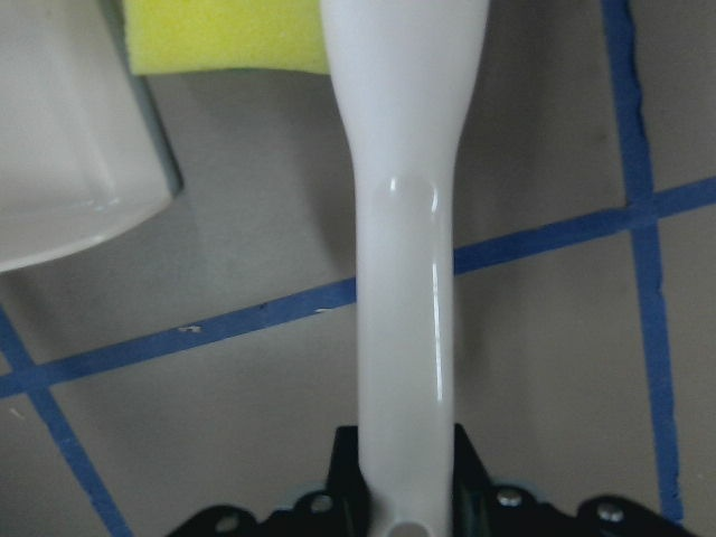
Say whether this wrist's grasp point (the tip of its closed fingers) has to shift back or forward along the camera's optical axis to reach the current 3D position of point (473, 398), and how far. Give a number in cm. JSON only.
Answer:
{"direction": "forward", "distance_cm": 4.9}

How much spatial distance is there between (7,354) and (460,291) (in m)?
0.175

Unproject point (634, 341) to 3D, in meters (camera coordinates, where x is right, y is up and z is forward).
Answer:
(0.107, -0.028, 0.201)

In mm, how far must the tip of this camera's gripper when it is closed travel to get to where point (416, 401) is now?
46

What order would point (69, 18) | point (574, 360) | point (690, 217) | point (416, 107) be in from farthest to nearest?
point (574, 360)
point (690, 217)
point (69, 18)
point (416, 107)

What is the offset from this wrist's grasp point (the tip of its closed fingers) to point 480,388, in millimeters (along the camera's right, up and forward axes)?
(36, 10, 47)

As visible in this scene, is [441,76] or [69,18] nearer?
[441,76]

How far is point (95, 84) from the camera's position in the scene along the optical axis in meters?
0.163

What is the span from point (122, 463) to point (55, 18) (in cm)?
17.0

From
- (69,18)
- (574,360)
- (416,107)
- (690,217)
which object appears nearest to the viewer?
(416,107)

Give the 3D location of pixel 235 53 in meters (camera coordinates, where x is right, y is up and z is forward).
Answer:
(-0.037, 0.065, 0.155)

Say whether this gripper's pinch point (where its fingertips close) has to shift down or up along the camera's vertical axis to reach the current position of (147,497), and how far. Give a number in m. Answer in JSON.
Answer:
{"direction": "down", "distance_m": 0.041}

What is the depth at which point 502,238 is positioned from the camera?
185mm

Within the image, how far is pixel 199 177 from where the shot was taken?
0.579 ft

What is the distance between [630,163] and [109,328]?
19.7 centimetres

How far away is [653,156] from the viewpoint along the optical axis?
0.175 metres

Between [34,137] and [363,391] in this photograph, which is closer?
[363,391]

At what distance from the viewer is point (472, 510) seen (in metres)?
0.119

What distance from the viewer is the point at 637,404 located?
211 mm

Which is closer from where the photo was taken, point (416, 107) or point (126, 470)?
point (416, 107)

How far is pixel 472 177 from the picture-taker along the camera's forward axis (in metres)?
0.177

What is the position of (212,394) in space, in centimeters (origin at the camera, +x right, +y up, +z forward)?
(-5.9, -4.9, 20.7)

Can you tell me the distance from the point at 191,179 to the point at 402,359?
0.101 metres

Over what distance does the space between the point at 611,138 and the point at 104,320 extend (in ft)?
0.630

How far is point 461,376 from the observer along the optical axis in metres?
0.206

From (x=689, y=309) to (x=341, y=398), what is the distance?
13.8 centimetres

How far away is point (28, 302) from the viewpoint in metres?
0.192
